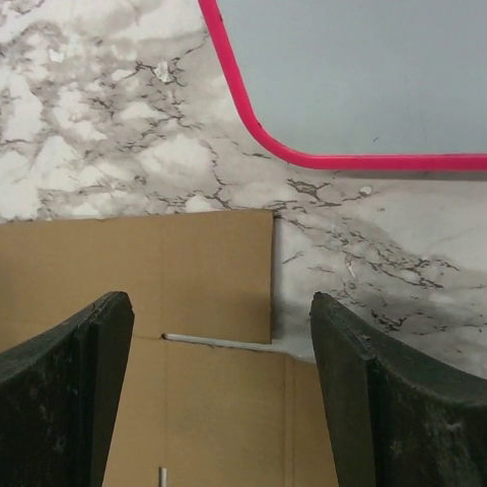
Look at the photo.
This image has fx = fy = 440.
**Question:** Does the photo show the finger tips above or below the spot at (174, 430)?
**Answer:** above

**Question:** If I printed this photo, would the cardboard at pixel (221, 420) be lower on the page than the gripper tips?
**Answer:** yes

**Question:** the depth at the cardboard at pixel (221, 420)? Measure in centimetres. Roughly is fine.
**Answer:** about 19 cm

